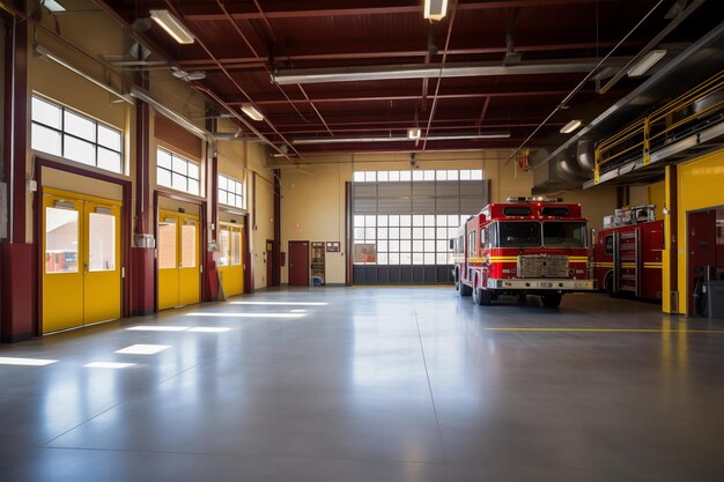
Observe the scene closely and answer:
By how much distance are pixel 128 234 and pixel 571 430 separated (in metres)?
11.2

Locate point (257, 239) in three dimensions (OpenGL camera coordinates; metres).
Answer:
(-5.26, 0.06, -21.39)

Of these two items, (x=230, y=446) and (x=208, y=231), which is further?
(x=208, y=231)

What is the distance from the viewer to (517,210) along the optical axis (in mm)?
11961

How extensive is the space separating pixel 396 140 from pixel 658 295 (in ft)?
39.0

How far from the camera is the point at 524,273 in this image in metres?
11.5

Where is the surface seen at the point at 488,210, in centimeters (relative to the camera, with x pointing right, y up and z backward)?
(365, 87, -1227)

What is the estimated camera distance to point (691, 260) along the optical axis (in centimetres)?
1134

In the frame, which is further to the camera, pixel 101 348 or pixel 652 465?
pixel 101 348

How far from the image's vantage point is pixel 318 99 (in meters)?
14.5

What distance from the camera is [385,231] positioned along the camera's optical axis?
24.1 m

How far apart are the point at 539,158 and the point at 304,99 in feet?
38.6

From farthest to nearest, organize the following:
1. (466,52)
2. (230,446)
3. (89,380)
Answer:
1. (466,52)
2. (89,380)
3. (230,446)

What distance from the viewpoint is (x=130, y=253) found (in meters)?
11.5

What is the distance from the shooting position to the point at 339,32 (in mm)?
10977

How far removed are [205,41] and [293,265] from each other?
14.7 metres

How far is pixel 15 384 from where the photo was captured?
534 centimetres

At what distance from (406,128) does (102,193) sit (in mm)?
11244

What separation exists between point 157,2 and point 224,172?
851 centimetres

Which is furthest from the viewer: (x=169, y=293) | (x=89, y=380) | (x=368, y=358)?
(x=169, y=293)

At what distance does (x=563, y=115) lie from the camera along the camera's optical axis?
56.8 feet

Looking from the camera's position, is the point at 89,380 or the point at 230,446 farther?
the point at 89,380

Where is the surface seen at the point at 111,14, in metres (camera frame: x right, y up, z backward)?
(-5.31, 4.80, -9.02)
